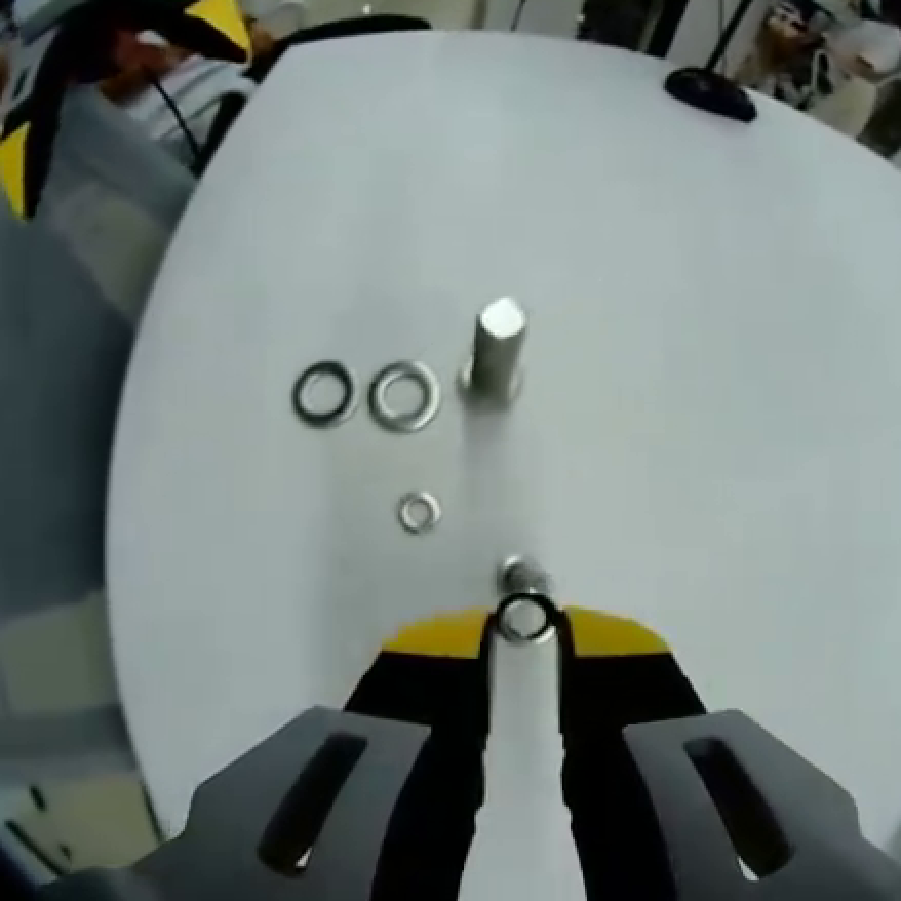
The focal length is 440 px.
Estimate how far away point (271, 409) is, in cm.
20.0
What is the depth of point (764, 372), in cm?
24.2
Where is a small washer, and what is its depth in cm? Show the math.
Position in the image: (403, 421)
Endpoints: (370, 397), (440, 397)
Span in pixels = 440 − 370 = 70 px
Actual span ≈ 3.5 cm
Distance = focal length × actual span ÷ span in pixels = 440 × 3.5 ÷ 70 = 22.0 cm
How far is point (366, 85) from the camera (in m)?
0.28
